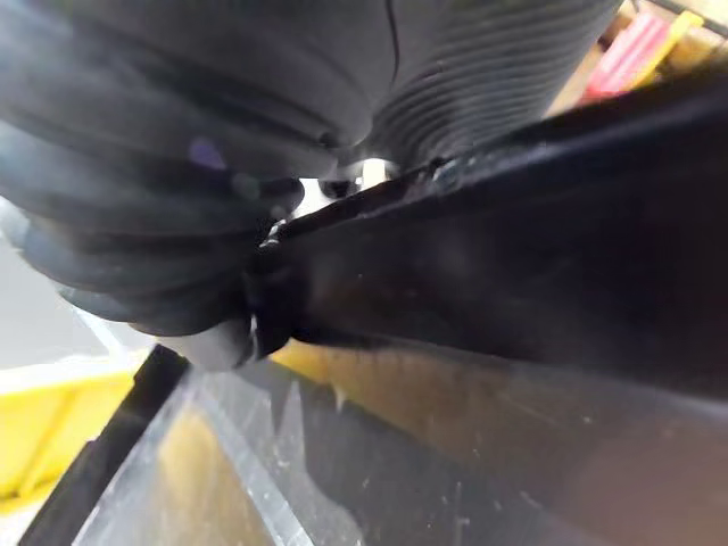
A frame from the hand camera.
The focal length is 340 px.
distance to the surface at (346, 405) minus distance to the surface at (101, 76) (cm) ... 5
dist the surface at (421, 473) to the surface at (396, 331) (cm) ... 3
straight-line distance the surface at (297, 527) to the surface at (349, 473) (cm) ... 2
larger camera distance the surface at (297, 527) or the surface at (565, 174) ... surface at (297, 527)
the surface at (565, 174) distance from the surface at (101, 76) (cm) ... 5
the surface at (396, 331) depth estimate (cm) ... 7
